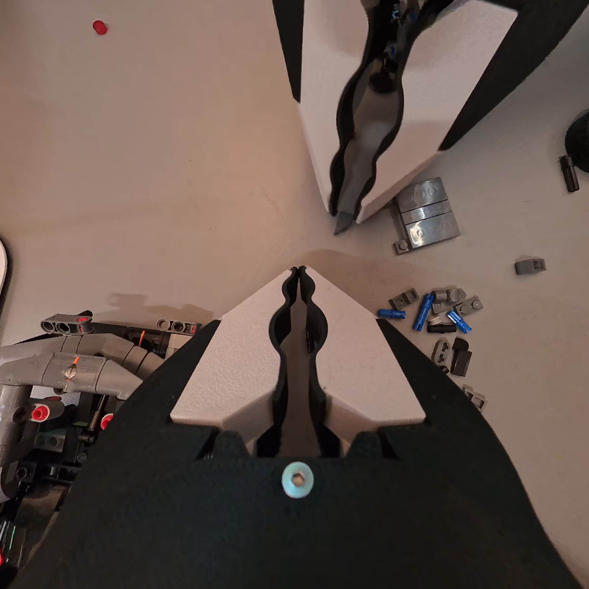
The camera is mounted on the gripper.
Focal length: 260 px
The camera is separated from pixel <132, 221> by 17.7 centimetres.
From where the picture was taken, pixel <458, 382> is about 16.0 centimetres away.
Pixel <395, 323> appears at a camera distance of 16.5 centimetres.
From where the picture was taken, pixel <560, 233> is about 16.7 centimetres away.
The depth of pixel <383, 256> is 17.0 centimetres.
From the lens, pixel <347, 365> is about 7.7 centimetres away.
